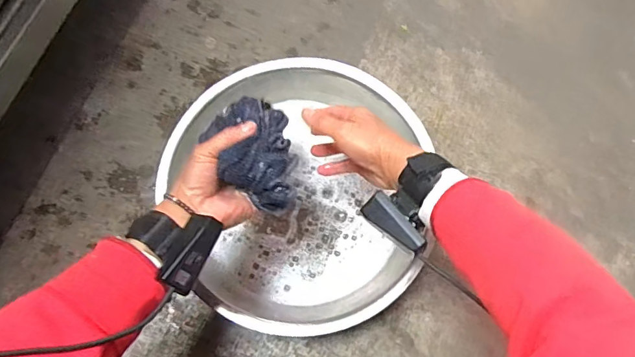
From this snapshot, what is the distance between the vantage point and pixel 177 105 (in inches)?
30.57

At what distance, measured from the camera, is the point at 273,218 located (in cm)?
67.7

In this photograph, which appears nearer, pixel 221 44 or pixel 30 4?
pixel 30 4

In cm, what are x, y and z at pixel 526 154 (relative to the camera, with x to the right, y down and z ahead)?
(33.7, -3.9, 74.6)

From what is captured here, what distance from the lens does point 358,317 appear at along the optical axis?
23.44 inches

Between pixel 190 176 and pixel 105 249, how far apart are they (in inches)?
4.27

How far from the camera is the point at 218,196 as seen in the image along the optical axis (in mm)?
479

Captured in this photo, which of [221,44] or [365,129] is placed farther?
[221,44]

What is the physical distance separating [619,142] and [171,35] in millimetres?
776

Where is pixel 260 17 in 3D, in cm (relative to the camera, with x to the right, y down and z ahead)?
(-10.0, -28.5, 81.9)

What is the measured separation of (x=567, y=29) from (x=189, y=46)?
662 mm

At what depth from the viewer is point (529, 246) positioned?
1.097 ft

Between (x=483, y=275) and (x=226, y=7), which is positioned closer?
(x=483, y=275)

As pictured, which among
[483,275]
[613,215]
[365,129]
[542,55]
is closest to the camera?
[483,275]

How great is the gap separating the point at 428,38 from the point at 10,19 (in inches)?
24.90

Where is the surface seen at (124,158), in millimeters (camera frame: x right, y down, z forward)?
(-309, -33, 740)

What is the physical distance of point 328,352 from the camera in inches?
26.26

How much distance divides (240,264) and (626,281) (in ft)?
1.886

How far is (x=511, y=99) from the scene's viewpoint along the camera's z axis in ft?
2.539

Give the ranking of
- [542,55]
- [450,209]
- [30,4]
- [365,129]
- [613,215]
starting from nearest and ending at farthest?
[450,209] < [365,129] < [30,4] < [613,215] < [542,55]

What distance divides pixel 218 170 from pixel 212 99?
0.750ft

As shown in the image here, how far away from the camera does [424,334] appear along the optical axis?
671 millimetres

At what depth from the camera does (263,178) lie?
475 millimetres
